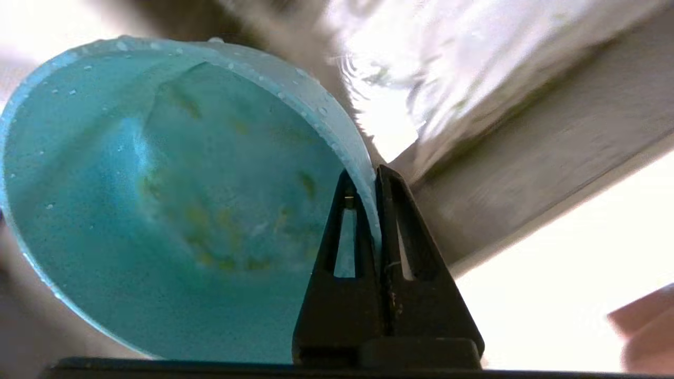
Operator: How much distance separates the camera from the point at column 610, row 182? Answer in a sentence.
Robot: The depth of the point at column 610, row 182 is 25.9 cm.
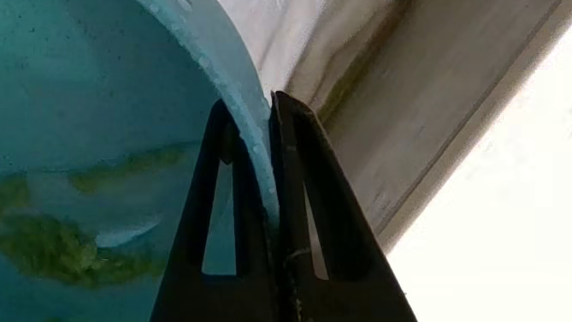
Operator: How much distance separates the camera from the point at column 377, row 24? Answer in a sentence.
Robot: The depth of the point at column 377, row 24 is 46.4 cm.
